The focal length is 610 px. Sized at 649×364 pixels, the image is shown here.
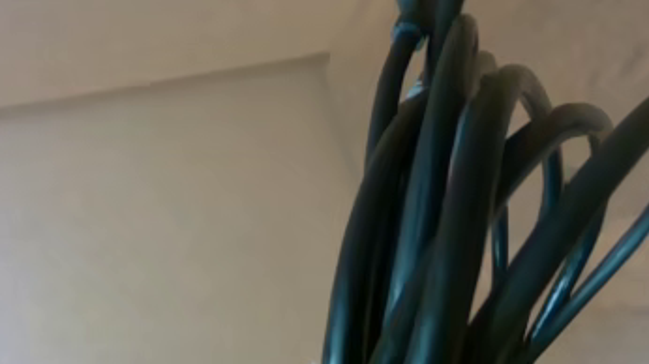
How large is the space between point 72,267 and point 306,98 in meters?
0.456

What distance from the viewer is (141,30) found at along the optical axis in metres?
0.757

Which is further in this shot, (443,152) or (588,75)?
(588,75)

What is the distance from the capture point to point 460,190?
0.084 m

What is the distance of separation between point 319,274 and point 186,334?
0.225m

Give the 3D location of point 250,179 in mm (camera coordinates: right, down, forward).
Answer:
(-118, -5, 1018)

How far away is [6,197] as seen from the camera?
3.035 ft

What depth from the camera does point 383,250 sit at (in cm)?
9.0

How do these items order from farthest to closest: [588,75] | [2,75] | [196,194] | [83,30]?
[196,194] > [2,75] > [83,30] > [588,75]

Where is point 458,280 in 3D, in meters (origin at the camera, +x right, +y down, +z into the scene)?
(0.017, 0.013, 0.077)

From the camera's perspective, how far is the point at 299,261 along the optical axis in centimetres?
100.8

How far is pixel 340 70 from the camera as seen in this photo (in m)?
0.999

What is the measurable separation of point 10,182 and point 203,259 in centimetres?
29.6

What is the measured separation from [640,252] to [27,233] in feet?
2.679

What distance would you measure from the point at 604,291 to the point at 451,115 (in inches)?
19.64

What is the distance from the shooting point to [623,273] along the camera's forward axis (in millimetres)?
494

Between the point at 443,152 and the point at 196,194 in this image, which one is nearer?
the point at 443,152

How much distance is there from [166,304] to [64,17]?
450 millimetres

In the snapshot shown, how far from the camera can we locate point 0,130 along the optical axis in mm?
944

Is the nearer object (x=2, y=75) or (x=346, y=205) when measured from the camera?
(x=2, y=75)

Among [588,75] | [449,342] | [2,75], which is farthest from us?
[2,75]

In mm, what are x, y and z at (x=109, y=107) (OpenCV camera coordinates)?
(-332, -116, 988)

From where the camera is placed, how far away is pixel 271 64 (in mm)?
1066
